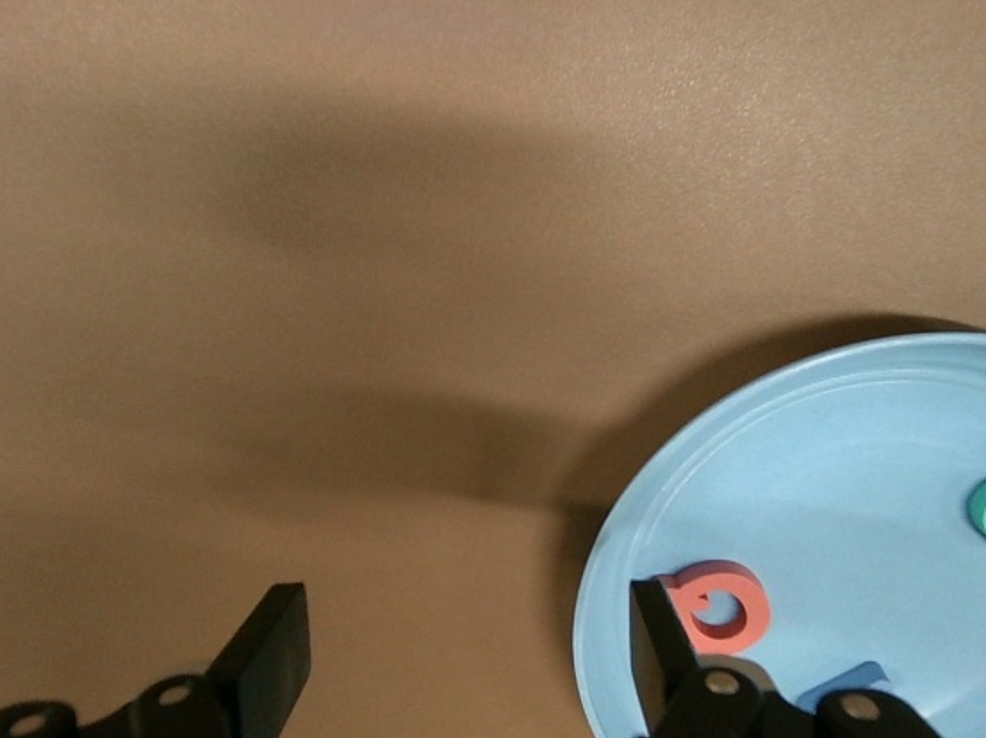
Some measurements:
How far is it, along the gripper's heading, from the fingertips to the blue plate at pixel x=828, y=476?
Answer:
About 51 mm, forward only.
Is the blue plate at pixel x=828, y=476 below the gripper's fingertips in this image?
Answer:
No.
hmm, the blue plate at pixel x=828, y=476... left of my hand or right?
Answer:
Right, no doubt.
